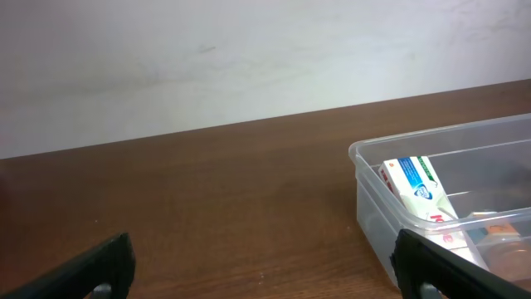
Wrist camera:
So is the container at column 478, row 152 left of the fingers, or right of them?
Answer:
right
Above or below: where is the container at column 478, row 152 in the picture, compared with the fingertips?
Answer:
above
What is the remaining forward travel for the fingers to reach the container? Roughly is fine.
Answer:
~21 cm
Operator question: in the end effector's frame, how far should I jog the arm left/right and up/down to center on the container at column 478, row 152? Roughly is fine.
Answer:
25 cm right, 7 cm down
